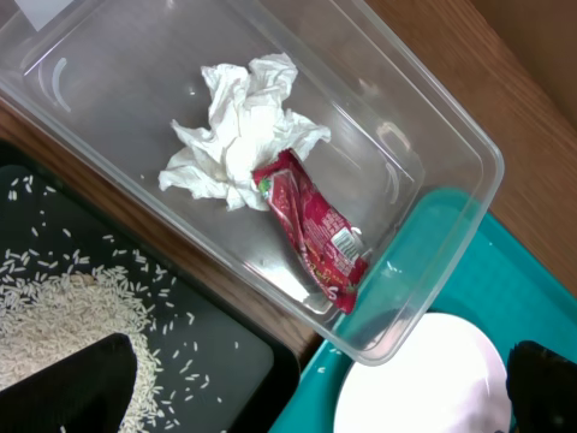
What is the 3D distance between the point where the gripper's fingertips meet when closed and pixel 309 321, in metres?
0.147

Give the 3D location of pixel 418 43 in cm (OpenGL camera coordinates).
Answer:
(13.5, 17.8, -39.1)

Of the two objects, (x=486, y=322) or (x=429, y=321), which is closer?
(x=429, y=321)

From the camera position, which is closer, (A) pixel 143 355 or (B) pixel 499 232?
(A) pixel 143 355

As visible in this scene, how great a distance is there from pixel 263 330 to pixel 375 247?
12.3cm

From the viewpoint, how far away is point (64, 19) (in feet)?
0.971

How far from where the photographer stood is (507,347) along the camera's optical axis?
0.392 metres

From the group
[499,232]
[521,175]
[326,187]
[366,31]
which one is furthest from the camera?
[521,175]

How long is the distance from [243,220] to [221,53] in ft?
0.461

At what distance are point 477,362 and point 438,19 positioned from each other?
359 millimetres

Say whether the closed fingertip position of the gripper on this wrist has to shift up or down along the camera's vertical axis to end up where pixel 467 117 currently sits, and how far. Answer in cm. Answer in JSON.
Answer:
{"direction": "up", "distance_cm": 10.6}

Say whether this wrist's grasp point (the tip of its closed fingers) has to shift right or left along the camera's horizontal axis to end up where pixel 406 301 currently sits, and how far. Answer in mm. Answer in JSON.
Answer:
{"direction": "right", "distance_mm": 75}

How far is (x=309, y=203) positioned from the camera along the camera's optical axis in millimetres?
297

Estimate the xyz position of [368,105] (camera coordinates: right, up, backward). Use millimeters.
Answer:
(73, 101, -349)

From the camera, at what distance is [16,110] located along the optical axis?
0.941ft

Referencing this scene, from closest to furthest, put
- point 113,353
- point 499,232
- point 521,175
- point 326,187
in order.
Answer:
point 113,353, point 326,187, point 499,232, point 521,175

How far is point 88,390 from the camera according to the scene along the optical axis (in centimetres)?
8.0

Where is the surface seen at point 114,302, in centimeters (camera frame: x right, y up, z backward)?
(-12.6, -6.3, -29.6)

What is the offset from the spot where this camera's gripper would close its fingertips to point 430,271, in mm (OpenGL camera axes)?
(93, -4, -172)

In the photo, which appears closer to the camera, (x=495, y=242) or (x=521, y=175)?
(x=495, y=242)

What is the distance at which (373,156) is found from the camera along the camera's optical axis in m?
0.359

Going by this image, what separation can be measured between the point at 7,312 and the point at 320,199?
229mm

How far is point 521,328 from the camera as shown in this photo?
0.398 metres

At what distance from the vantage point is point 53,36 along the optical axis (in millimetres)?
294

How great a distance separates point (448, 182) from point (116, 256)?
0.960 feet

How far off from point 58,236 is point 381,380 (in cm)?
28.7

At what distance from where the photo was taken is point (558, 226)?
0.426 m
